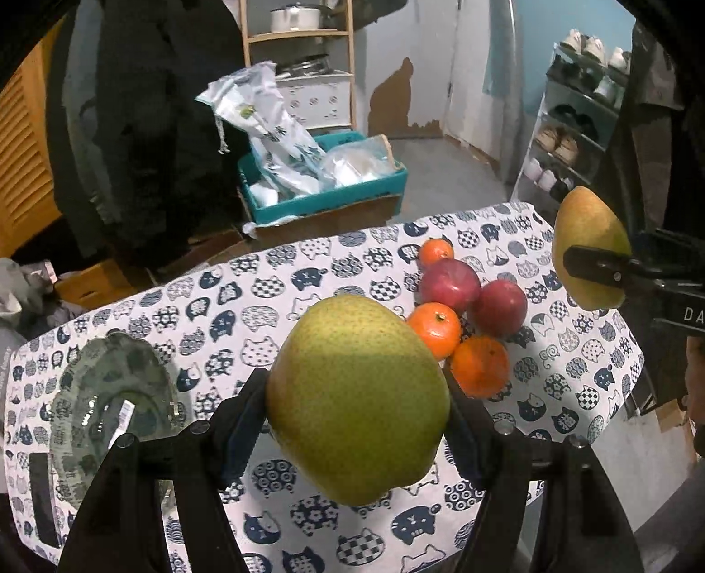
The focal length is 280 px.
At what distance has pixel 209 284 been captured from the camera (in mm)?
333

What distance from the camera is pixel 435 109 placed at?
154.3 cm

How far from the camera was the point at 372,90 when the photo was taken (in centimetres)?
134.6

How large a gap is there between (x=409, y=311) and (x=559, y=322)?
238 mm

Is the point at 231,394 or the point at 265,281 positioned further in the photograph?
the point at 265,281

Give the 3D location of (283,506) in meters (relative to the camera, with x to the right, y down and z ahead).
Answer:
(-0.058, 0.186, 0.176)

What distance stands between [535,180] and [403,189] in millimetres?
826

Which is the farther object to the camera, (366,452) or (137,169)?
(137,169)

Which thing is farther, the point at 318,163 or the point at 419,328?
the point at 318,163

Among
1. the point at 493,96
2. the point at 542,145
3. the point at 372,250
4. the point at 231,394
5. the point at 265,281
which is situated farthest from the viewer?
the point at 493,96

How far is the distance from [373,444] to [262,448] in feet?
0.639

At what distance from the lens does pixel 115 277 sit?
0.622 meters

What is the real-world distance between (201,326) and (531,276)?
0.480 m

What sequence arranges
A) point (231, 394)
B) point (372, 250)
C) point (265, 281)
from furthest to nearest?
1. point (372, 250)
2. point (265, 281)
3. point (231, 394)

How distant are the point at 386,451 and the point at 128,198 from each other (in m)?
0.613

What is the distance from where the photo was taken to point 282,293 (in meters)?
0.335

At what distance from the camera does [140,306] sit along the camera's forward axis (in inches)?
11.99

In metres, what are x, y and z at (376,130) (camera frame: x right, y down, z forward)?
(0.153, -0.998, 1.567)

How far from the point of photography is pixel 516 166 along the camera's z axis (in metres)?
1.232

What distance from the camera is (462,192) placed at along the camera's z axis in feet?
4.044

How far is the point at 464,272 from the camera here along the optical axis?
30.9 cm

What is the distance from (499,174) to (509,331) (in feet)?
4.745

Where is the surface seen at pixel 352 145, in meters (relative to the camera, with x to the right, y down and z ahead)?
(0.001, -0.305, 0.546)
